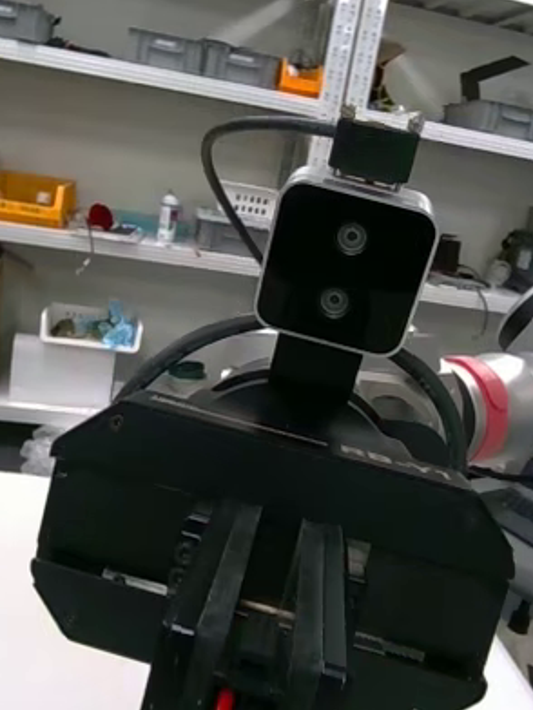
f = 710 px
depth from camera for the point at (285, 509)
170 millimeters or so.
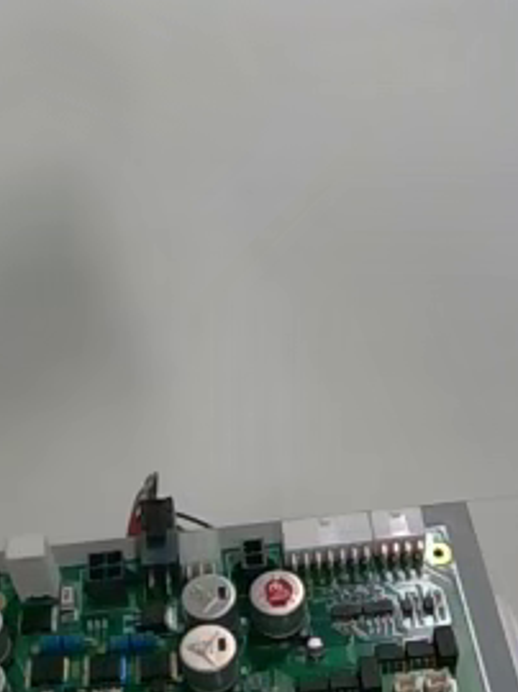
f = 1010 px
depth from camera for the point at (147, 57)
1008 millimeters or so.
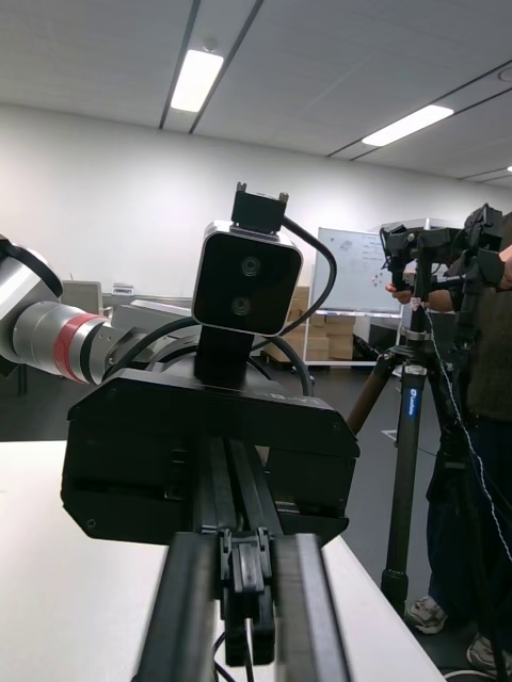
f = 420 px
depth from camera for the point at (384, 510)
2216 millimeters or so.
